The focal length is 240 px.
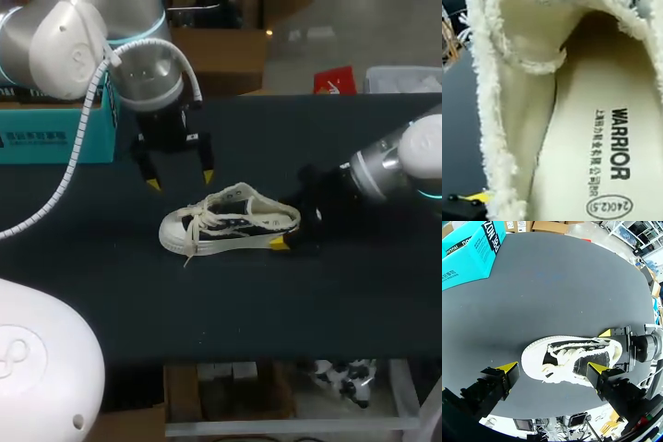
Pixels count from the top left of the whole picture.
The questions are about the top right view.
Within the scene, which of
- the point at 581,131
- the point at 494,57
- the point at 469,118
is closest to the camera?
the point at 494,57

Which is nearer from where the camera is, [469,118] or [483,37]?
[483,37]

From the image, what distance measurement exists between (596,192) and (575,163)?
0.71 inches

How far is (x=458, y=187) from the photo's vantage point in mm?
150

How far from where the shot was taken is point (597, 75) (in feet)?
0.484

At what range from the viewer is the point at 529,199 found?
8.8 centimetres

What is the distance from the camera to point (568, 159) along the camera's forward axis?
0.102 m

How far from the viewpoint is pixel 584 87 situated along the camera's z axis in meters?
0.143

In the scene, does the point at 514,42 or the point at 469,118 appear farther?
the point at 469,118

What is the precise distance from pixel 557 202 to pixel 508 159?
0.080ft

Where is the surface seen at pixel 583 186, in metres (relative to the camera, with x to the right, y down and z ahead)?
(0.011, 0.029, 0.089)

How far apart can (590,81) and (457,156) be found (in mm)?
116

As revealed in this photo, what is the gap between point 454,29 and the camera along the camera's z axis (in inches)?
91.20

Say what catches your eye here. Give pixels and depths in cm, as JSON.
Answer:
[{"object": "white printed insole", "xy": [599, 175], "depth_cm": 9.2}]

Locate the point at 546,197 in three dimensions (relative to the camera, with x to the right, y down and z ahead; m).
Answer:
(-0.003, 0.033, 0.088)

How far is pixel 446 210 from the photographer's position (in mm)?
73

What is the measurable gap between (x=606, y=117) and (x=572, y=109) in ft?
0.065

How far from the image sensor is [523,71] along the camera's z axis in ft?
0.364
